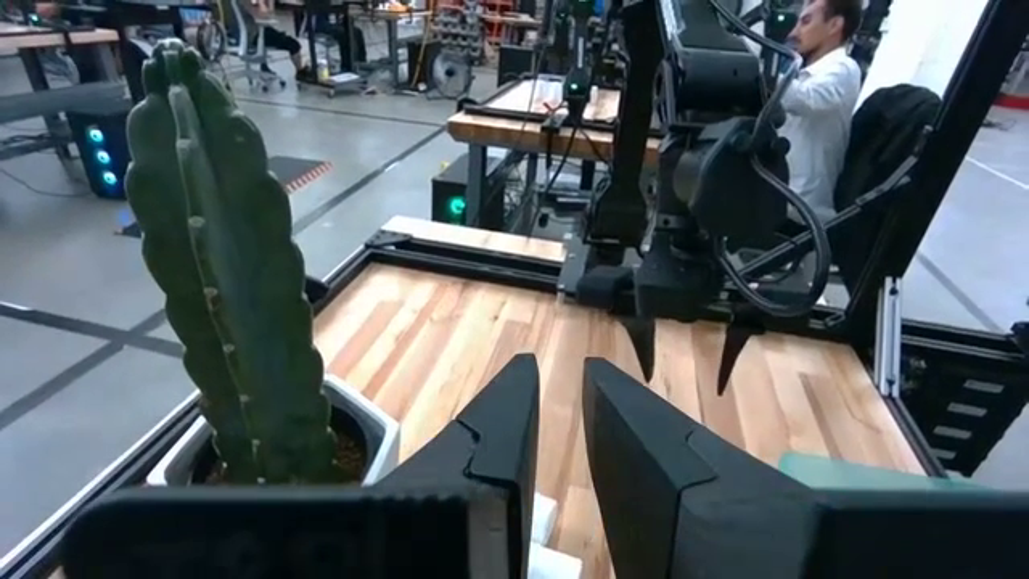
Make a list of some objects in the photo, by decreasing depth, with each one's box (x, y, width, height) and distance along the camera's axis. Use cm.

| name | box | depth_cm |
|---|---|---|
| black computer tower | [407, 37, 35, 53] | 581.3 |
| black office chair | [223, 2, 63, 90] | 547.3 |
| black computer tower | [66, 98, 66, 101] | 292.9 |
| black computer tower | [431, 154, 75, 76] | 230.1 |
| black office chair | [830, 84, 112, 209] | 182.8 |
| wooden workbench | [447, 80, 212, 86] | 178.9 |
| wooden workbench | [315, 217, 606, 362] | 65.8 |
| white plant pot | [146, 375, 254, 111] | 35.1 |
| green cactus | [125, 39, 221, 445] | 22.5 |

